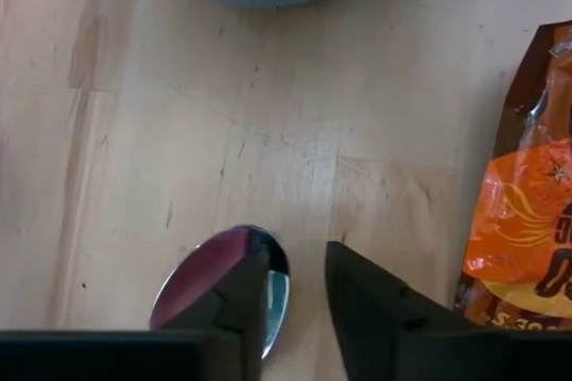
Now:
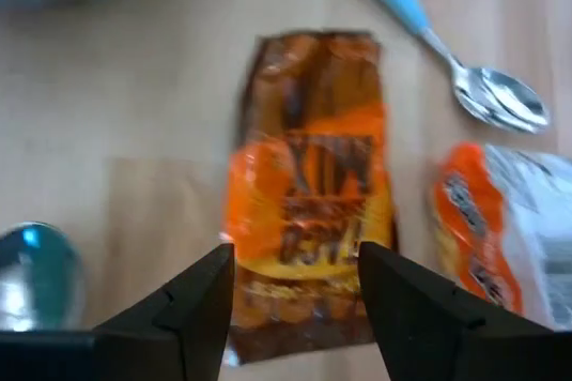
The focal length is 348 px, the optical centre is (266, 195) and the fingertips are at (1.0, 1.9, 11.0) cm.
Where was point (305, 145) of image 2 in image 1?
out of view
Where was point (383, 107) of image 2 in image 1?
out of view
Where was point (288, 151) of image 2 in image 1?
out of view
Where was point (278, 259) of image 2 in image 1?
[535, 289]
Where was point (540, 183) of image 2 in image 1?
out of view
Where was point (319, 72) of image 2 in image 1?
out of view
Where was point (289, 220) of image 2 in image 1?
[563, 243]
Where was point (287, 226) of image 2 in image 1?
[559, 250]
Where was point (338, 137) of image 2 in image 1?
out of view
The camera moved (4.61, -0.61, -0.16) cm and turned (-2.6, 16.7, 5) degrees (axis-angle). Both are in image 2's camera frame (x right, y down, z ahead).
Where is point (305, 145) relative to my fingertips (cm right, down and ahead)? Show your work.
Match in image 1: out of view, so can't triangulate
Depth by eye ≈ 11.8 cm
Right of the camera = (x - centre x) · depth / focal length = (305 - 266) · 11.8 / 348 = 1.3 cm
Down from the camera = (y - centre y) · depth / focal length = (145 - 195) · 11.8 / 348 = -1.7 cm
From the fingertips = (right, down, depth) - fingertips = (1.3, -1.7, 11.8) - (1.0, 1.9, 11.0) = (0.3, -3.6, 0.8) cm
Would the fingertips close on that exact spot? no
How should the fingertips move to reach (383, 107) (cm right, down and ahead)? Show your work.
Match in image 1: out of view, so can't triangulate
Depth by eye ≈ 12.1 cm
Right of the camera = (x - centre x) · depth / focal length = (383 - 266) · 12.1 / 348 = 4.1 cm
Down from the camera = (y - centre y) · depth / focal length = (107 - 195) · 12.1 / 348 = -3.1 cm
From the fingertips = (right, down, depth) - fingertips = (4.1, -3.1, 12.1) - (1.0, 1.9, 11.0) = (3.1, -5.0, 1.1) cm
Would the fingertips close on that exact spot? no
